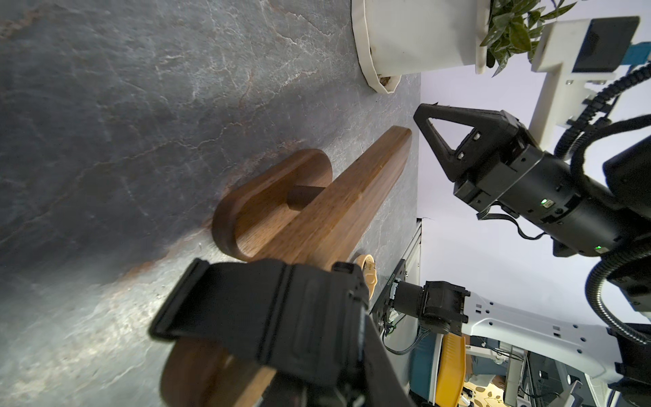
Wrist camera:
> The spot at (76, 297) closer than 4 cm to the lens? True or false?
false
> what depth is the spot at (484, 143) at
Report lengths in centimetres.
19.2 cm
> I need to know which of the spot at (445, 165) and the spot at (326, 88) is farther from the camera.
the spot at (326, 88)
